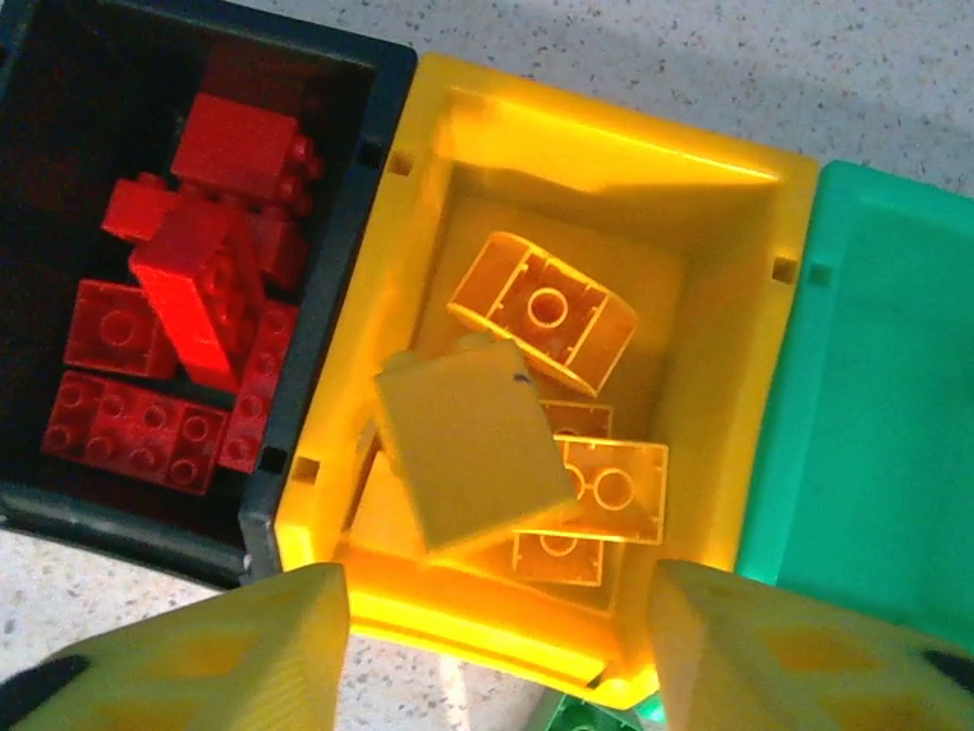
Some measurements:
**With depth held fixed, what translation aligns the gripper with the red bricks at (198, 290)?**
Left: 0.088 meters and up: 0.016 meters.

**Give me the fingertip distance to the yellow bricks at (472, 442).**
0.035 meters.

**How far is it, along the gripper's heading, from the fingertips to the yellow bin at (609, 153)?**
0.121 meters.

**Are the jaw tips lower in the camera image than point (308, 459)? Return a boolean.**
True.

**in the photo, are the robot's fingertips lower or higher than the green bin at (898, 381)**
Lower.

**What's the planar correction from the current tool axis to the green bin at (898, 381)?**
Right: 0.164 meters and down: 0.037 meters.

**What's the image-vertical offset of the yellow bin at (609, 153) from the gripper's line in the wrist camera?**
Up: 0.052 meters.

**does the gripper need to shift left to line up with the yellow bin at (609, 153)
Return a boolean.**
False

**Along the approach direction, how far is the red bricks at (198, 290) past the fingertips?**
0.100 meters.

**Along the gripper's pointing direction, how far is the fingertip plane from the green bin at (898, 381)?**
0.145 meters.

